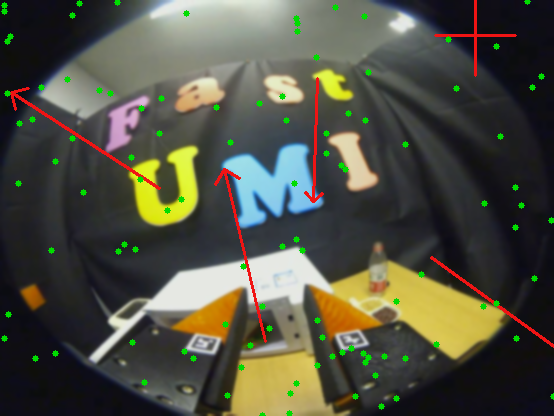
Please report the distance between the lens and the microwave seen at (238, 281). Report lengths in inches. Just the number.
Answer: 15.8
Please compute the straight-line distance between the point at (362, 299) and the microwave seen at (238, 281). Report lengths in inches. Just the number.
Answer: 16.3
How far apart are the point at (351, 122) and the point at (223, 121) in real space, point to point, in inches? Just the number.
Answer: 23.5
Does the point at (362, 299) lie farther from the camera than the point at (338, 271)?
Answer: No
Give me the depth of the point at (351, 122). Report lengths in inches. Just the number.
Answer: 30.0
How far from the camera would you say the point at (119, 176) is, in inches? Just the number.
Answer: 23.0
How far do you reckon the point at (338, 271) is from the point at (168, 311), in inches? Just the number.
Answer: 26.7
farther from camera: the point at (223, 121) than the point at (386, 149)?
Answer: No
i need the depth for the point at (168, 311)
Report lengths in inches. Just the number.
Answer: 11.1
